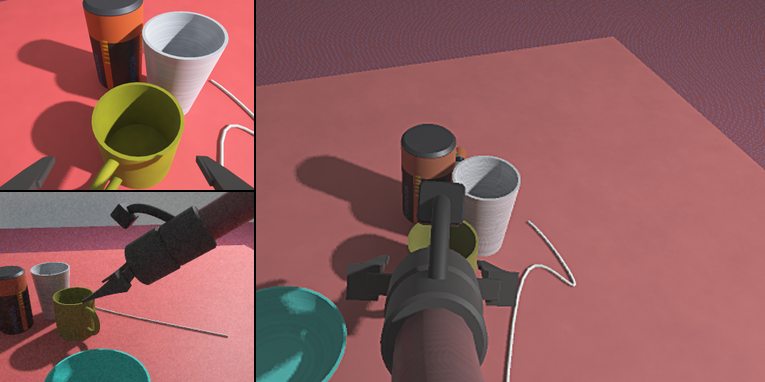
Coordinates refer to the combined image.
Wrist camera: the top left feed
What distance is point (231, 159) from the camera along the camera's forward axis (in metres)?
0.22

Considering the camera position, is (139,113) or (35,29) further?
(35,29)

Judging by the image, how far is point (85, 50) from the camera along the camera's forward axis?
1.153 feet

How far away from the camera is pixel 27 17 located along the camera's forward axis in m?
0.43

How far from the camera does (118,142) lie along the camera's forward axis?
0.23 metres

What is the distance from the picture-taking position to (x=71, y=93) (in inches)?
11.42

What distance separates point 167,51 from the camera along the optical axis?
24.5cm

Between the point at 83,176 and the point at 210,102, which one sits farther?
the point at 210,102

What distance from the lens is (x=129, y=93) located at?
200 mm

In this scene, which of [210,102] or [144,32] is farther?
[210,102]

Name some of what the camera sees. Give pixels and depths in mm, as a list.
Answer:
- can [115, 39]: 217 mm
- mug [136, 134]: 239 mm
- cup [183, 43]: 236 mm

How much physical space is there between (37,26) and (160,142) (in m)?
0.35

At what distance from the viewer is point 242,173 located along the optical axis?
0.21m

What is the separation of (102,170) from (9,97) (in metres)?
0.21

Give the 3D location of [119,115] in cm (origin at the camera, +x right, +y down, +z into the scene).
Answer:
(-0.8, 2.3, 22.3)

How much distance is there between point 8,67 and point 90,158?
0.22 metres

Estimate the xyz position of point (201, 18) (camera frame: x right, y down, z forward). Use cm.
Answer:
(7.8, -8.1, 20.9)
